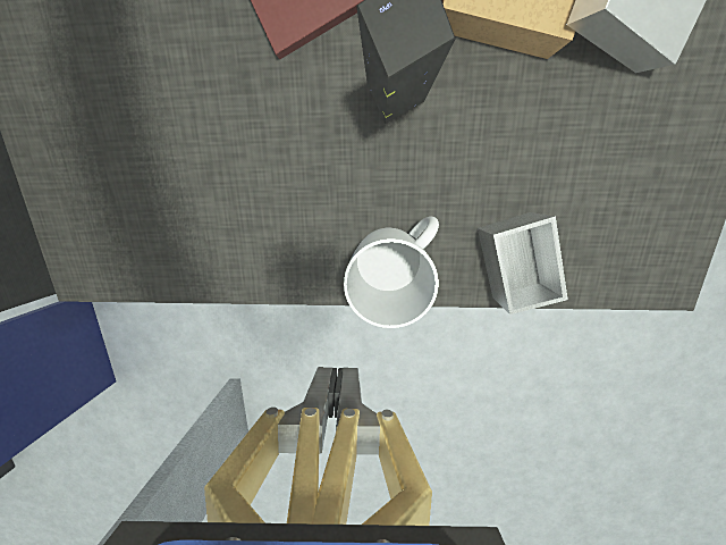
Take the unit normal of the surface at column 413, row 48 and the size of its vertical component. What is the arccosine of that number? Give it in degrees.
0 degrees
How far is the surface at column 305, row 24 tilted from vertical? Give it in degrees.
90 degrees
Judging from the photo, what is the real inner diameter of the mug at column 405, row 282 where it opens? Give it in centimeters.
7.6 cm
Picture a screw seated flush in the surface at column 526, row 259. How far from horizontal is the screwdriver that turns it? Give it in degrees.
90 degrees
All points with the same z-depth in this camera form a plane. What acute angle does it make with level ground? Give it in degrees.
17 degrees
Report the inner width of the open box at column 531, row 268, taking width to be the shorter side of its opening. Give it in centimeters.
4.8 cm
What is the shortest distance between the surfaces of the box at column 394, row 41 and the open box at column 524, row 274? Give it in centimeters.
14.1 cm
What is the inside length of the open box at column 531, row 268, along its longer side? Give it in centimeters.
7.8 cm
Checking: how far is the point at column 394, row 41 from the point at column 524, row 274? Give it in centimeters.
26.6 cm
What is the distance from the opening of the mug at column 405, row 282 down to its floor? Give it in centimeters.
8.4 cm
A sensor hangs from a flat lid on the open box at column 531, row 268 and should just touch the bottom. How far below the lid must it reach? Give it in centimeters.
4.3 cm
